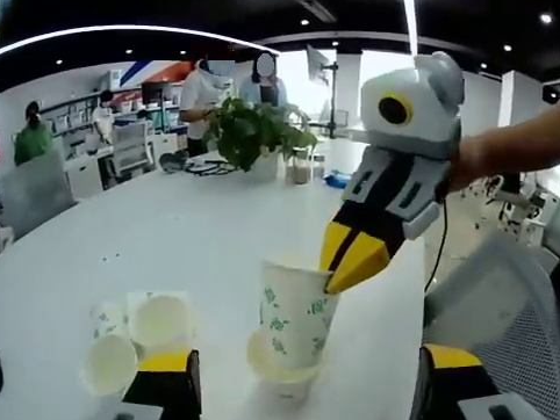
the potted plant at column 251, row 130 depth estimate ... 0.740 m
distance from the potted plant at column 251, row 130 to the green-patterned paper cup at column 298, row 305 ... 0.667 m
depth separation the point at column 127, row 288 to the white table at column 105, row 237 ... 0.168 m
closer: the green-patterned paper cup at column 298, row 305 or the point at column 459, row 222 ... the green-patterned paper cup at column 298, row 305
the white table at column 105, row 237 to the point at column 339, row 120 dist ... 4.850 m
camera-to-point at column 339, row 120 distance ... 4.681 m
